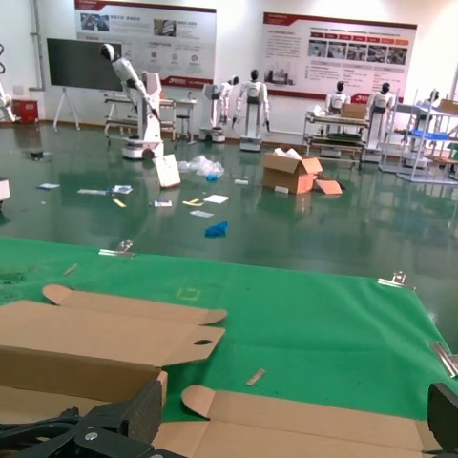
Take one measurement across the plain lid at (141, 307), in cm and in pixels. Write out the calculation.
Real span ≈ 30.0 cm
Edges: (43, 293), (222, 319)
Span in pixels = √((222 - 43)² + (319 - 293)²) = 181 px
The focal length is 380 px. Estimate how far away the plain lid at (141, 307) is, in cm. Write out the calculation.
Depth = focal length × real span / span in pixels = 380 × 30.0 / 181 = 63.0 cm
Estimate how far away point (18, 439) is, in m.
0.34
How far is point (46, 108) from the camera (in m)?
6.27
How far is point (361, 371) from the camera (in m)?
0.52
